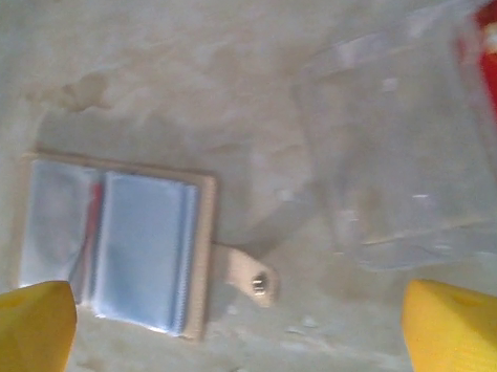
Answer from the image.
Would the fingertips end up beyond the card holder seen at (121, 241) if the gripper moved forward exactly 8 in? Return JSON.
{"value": true}
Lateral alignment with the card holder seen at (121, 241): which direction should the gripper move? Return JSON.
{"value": "left"}
